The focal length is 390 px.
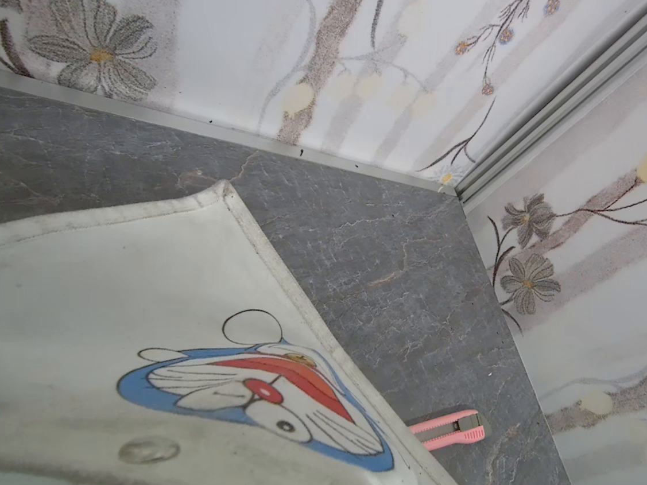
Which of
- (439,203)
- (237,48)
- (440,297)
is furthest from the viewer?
(439,203)

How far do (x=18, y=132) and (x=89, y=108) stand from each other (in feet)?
0.18

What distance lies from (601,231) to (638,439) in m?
0.28

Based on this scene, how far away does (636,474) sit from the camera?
46.7 cm

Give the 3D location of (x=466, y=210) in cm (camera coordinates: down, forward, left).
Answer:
(-5.4, 68.8, -26.9)

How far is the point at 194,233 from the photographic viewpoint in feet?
1.17

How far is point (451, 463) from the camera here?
0.41 m

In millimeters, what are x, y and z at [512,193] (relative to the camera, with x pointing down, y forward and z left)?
(-80, 634, -333)

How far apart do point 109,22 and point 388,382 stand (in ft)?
1.34

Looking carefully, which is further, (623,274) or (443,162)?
(443,162)

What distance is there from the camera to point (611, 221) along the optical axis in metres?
0.51

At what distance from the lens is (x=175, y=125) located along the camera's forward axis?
405 millimetres

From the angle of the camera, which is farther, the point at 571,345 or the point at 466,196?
the point at 466,196

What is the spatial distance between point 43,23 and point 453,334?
0.50 metres

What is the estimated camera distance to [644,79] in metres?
0.48

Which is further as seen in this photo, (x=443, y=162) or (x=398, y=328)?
(x=443, y=162)

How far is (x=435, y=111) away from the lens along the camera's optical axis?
0.54m

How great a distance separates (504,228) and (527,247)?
0.05 m

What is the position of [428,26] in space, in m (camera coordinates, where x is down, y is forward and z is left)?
(-0.230, 0.438, -0.123)

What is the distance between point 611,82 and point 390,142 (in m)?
0.33

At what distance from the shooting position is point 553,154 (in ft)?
1.90

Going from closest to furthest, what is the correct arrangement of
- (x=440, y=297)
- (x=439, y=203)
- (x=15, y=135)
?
(x=15, y=135)
(x=440, y=297)
(x=439, y=203)

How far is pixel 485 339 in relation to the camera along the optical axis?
1.703 ft
